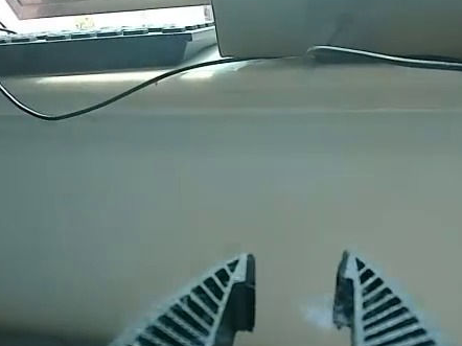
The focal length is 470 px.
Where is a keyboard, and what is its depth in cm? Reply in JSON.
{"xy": [146, 46], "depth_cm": 31.0}
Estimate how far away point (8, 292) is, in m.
0.489
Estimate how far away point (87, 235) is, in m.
0.421
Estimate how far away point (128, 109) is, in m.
0.314
